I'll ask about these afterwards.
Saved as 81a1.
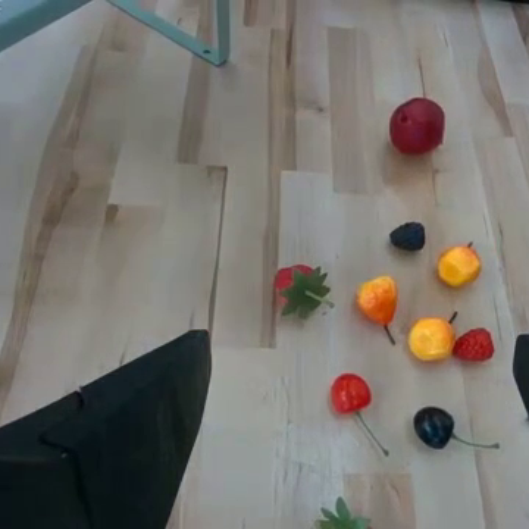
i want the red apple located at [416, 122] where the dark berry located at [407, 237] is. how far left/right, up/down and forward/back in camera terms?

Left 12 mm / down 96 mm / back 28 mm

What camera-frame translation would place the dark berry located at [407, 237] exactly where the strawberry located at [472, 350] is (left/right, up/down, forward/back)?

Right 38 mm / down 80 mm / back 37 mm

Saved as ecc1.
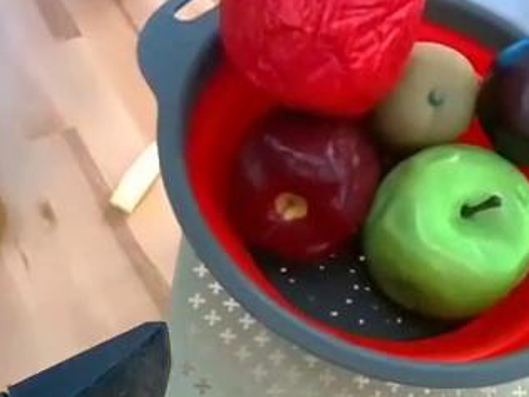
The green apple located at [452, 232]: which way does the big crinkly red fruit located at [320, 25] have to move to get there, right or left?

Right

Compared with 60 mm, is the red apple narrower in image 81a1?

Yes

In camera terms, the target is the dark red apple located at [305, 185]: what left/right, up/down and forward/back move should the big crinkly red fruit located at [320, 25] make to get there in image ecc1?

Left 7 mm / down 49 mm / forward 34 mm

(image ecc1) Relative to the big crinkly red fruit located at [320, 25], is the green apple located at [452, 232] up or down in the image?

Down

